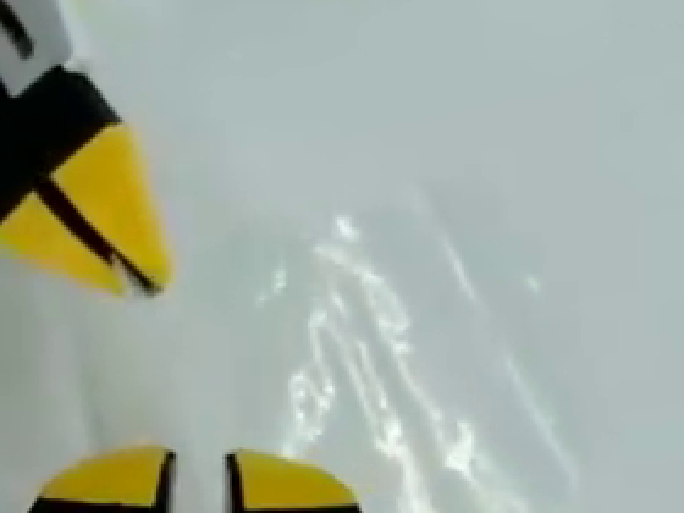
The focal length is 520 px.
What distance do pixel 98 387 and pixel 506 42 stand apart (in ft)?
1.279

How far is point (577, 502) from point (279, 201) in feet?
0.676

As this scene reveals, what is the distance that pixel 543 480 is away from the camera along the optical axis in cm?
19.1

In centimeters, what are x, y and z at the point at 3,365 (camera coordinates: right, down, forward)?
(-14.5, 5.3, 19.0)

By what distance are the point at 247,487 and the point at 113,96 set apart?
29.8 centimetres

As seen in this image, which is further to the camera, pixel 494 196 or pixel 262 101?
pixel 262 101

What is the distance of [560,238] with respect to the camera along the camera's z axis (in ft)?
0.883

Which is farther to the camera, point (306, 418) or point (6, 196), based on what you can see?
point (306, 418)

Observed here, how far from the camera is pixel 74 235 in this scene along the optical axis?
142 mm

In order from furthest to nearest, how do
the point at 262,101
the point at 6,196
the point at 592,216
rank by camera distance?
the point at 262,101
the point at 592,216
the point at 6,196

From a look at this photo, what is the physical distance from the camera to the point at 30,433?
0.175m

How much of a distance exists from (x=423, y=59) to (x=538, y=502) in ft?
0.984

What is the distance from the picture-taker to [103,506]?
78mm

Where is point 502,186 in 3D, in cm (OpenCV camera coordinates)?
(9.4, -3.7, 28.9)

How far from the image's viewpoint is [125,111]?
0.990ft

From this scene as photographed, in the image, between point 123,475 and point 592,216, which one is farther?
point 592,216

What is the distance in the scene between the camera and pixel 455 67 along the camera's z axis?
14.26 inches

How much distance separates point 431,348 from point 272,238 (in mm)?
93

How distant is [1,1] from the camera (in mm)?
104

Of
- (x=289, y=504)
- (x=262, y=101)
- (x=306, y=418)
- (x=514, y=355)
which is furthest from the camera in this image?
(x=262, y=101)

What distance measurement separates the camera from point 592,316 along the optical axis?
0.790 ft

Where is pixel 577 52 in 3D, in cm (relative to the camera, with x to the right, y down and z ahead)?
(22.1, -16.6, 40.3)

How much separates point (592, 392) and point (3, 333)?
0.894 feet
